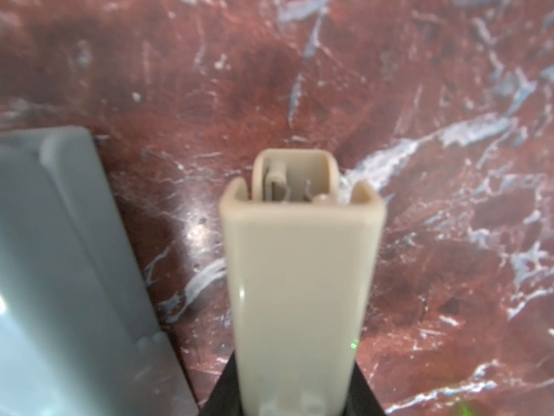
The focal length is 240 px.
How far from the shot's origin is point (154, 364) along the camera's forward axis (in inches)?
3.29

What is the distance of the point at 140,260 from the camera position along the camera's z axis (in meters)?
0.084

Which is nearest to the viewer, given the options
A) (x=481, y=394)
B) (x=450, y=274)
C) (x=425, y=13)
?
(x=425, y=13)

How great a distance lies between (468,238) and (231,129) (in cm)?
8.7

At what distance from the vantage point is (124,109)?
0.065 metres

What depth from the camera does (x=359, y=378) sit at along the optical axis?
0.222 feet

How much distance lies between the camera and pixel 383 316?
0.312 feet

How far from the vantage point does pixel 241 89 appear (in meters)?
0.063

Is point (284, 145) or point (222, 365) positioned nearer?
point (284, 145)

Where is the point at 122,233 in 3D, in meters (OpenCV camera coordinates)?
(-0.046, 0.007, 0.074)

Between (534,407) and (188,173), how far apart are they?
201 mm

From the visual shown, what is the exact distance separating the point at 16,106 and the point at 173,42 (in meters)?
0.044

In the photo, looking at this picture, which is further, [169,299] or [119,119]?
[169,299]

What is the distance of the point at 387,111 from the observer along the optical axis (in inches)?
2.57

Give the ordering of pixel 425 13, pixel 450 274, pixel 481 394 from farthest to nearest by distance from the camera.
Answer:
pixel 481 394 → pixel 450 274 → pixel 425 13

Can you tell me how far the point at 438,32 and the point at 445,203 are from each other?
0.152 ft

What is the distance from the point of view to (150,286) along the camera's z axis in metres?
0.088

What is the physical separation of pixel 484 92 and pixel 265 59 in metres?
0.061

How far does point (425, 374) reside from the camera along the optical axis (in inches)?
4.32

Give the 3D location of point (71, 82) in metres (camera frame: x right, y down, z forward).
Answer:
(-0.052, -0.029, 0.063)

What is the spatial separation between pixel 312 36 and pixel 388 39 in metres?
0.019

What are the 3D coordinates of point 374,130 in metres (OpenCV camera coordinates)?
(0.028, -0.021, 0.067)
